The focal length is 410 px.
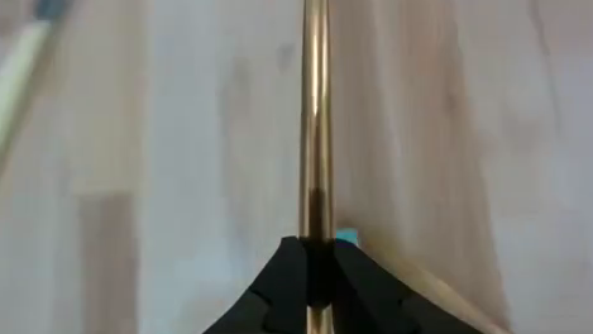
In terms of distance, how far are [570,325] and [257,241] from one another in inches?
5.99

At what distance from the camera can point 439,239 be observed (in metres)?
0.20

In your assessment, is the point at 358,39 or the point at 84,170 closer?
the point at 84,170

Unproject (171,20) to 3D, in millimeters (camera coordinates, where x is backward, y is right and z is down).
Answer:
(-232, -71, -82)

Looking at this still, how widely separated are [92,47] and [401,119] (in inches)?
6.87

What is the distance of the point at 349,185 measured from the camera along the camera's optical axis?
8.19 inches

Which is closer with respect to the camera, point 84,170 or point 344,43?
point 84,170

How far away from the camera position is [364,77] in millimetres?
224

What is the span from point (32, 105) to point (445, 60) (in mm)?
226

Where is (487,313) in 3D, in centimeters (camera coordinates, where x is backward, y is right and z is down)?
(-19.2, 9.0, 6.9)

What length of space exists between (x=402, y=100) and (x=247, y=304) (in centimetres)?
17.5

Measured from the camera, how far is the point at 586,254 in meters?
0.20

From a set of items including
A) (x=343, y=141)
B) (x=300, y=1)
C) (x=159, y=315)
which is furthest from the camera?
(x=300, y=1)

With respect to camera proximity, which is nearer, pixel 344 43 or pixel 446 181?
pixel 446 181

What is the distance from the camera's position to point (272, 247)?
0.20m

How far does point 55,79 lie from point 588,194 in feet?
0.94

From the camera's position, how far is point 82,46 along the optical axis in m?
0.23

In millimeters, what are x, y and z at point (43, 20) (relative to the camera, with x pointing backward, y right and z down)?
(-230, -144, -83)

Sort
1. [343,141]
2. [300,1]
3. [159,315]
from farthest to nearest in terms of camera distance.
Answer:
1. [300,1]
2. [343,141]
3. [159,315]

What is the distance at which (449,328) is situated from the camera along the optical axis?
0.06 m

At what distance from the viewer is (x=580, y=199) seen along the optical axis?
0.21 m

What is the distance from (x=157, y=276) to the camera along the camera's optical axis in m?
0.20
